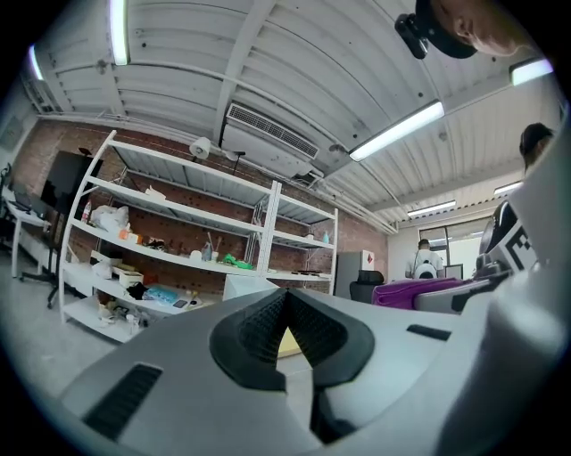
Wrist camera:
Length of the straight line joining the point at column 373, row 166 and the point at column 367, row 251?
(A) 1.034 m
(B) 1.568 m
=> (B) 1.568 m
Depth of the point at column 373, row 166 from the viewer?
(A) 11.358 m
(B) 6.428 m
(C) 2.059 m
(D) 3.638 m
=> (C) 2.059 m
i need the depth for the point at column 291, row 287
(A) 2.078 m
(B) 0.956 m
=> (A) 2.078 m
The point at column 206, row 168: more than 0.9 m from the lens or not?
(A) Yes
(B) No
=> (A) Yes
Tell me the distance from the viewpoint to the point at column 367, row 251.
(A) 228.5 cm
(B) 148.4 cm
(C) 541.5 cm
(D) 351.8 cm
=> (A) 228.5 cm
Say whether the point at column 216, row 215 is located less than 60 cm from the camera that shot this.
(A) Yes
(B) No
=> (B) No
